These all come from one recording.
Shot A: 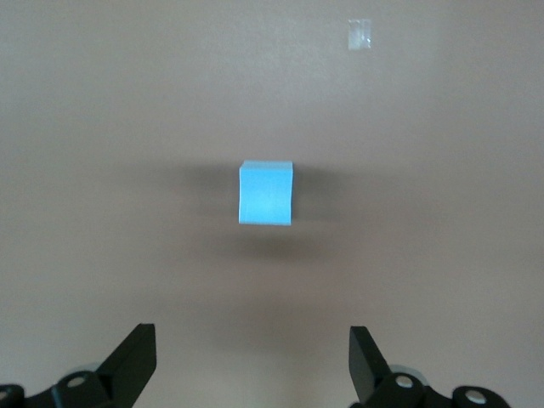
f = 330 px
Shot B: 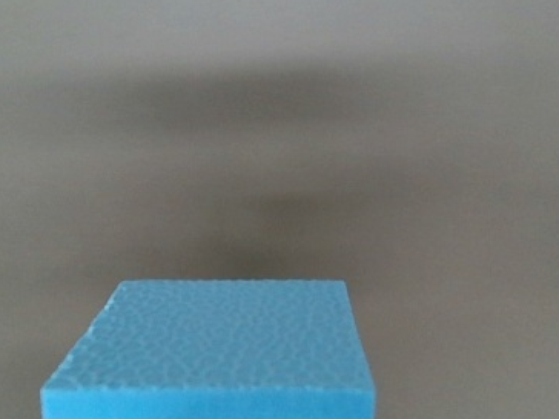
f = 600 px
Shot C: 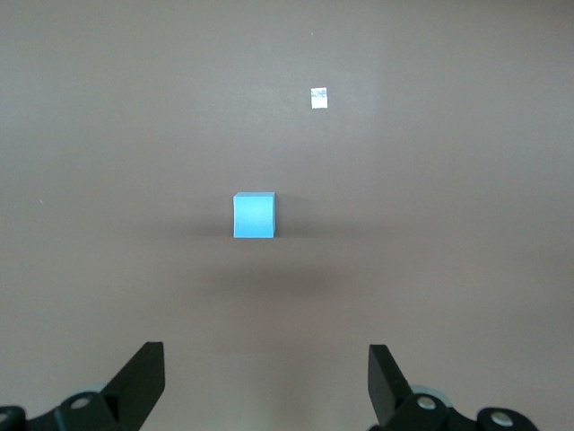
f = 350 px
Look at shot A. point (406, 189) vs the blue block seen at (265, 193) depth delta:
59 millimeters
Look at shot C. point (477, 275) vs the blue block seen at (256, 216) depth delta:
84 millimeters
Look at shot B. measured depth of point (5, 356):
324 millimeters
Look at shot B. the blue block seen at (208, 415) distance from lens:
109 millimeters
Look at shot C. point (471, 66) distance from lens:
523 millimeters
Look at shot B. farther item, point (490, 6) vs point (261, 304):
Point (490, 6)
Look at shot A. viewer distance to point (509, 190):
405 millimeters
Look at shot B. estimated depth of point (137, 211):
297 millimeters
